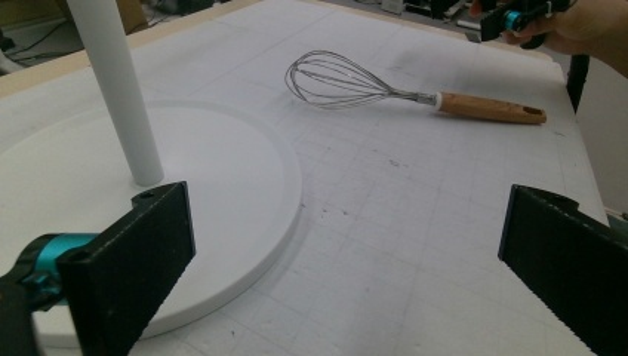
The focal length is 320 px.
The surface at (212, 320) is 0 cm above the table.
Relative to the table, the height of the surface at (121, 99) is 7 cm.
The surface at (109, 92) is 8 cm above the table.
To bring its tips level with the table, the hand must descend 9 cm.
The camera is 17 cm above the table.
